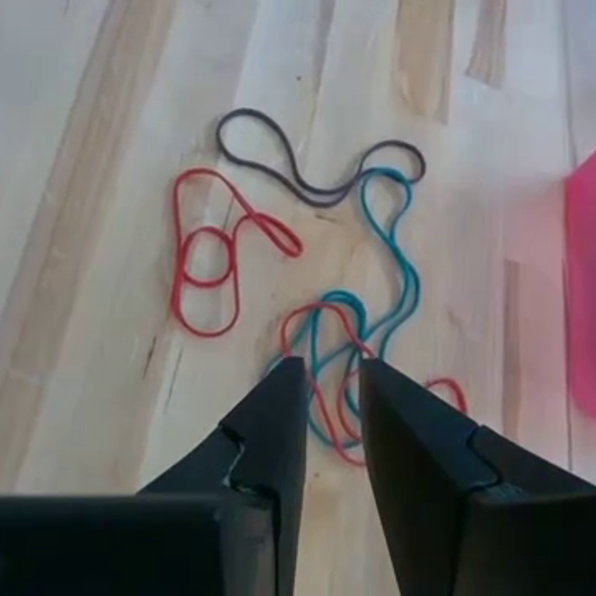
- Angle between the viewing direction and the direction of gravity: 26°
